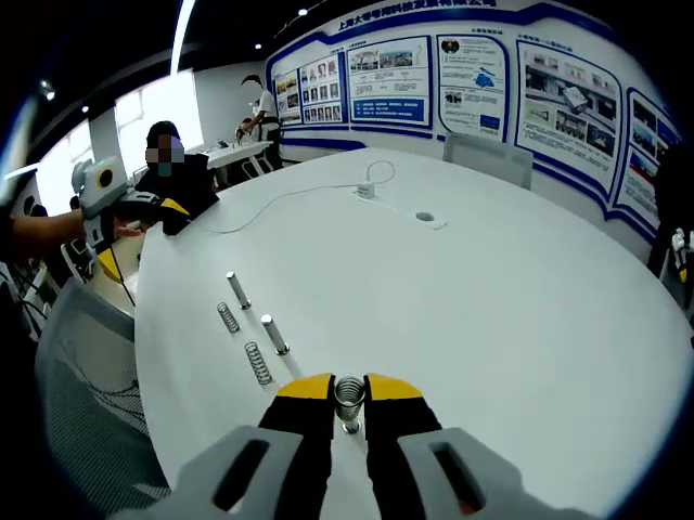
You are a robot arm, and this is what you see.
Prompt: Do you think the surface at <308, 194> or the surface at <357, 83> is closer to the camera?
Response: The surface at <308, 194>.

Prompt: Roughly how far is the surface at <185, 325> from the surface at <402, 101> in the actual scene?
Response: 2.61 m.

Prompt: Are the camera and the surface at <315, 117> separated by more than 7.6 m? Return a boolean.
Response: False

Prompt: Measure the straight-line distance from the surface at <308, 194> to the surface at <357, 83>.
Response: 2.60 m.

